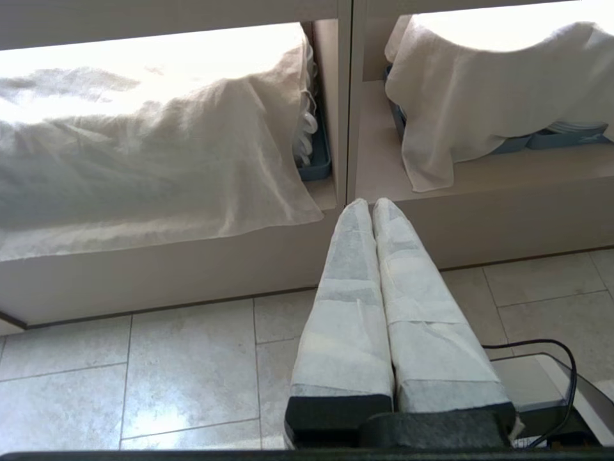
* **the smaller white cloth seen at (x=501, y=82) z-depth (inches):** 27.5
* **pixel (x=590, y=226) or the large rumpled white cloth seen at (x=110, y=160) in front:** large rumpled white cloth seen at (x=110, y=160)
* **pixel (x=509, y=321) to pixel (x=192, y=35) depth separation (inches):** 14.4
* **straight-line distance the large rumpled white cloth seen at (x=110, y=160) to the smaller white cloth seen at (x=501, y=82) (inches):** 27.2
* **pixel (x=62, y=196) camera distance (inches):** 31.3
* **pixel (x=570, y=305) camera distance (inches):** 43.9
